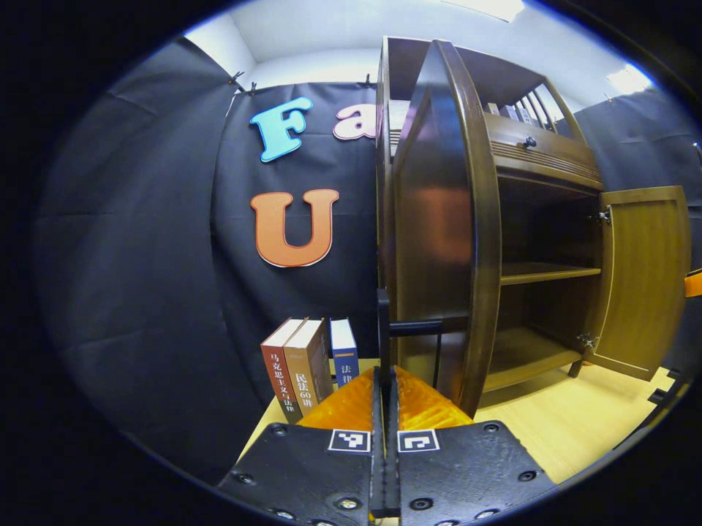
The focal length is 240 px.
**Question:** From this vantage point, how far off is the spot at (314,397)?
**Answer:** 13.5 inches

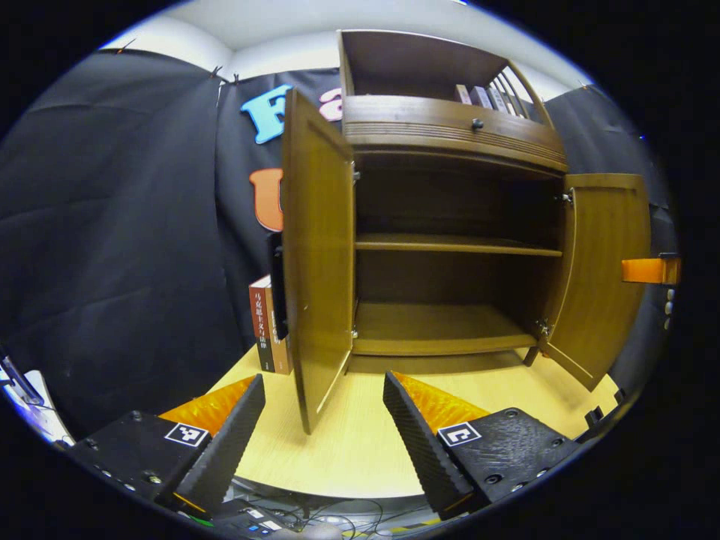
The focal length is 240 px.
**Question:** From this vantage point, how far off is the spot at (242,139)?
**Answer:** 30.4 inches

